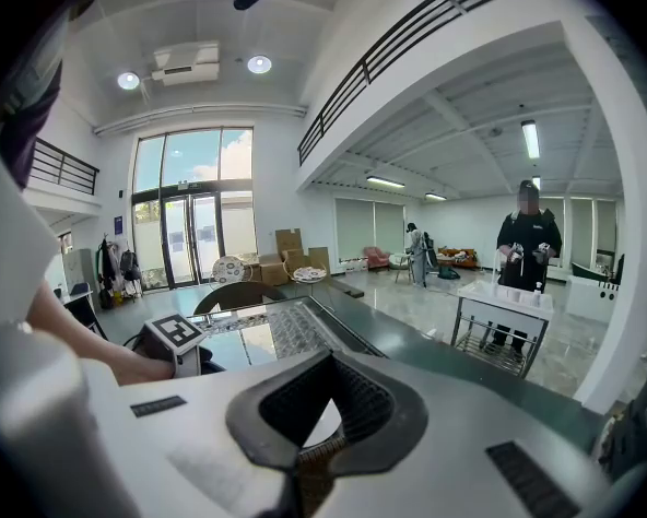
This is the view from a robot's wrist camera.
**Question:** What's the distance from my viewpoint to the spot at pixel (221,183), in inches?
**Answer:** 131.1in

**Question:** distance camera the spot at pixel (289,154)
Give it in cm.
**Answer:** 366.0cm

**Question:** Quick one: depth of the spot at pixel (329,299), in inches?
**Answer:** 84.1in

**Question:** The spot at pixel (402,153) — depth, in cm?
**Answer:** 240.8cm

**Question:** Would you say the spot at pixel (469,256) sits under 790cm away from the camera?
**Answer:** yes

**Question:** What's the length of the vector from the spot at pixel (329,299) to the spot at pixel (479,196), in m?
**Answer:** 5.076m

